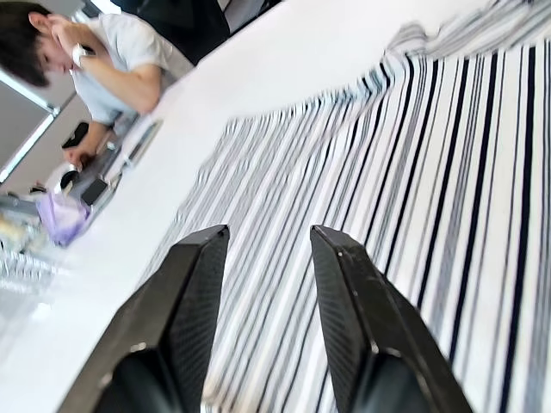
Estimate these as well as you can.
Which one is closer up, the spot at (296, 301) or the spot at (343, 111)?
Answer:
the spot at (296, 301)
Need depth of the spot at (348, 321) from the camera. Measure in millimeters.
Answer:
approx. 61 millimeters
Depth estimate for the spot at (211, 190), please. Measure in millimeters.
Answer:
approx. 354 millimeters
The spot at (269, 377) or the spot at (275, 198): which one is farther away from the camera?
Answer:
the spot at (275, 198)
